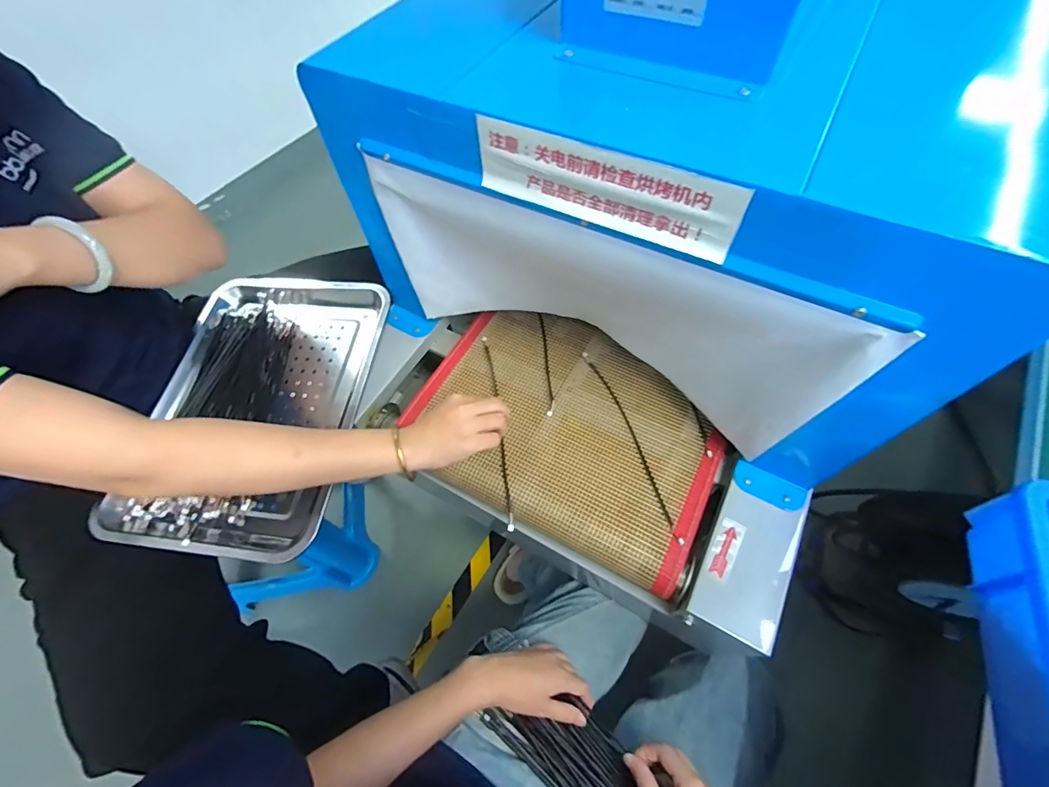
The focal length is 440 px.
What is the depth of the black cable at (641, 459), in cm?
57.5
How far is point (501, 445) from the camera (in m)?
0.588
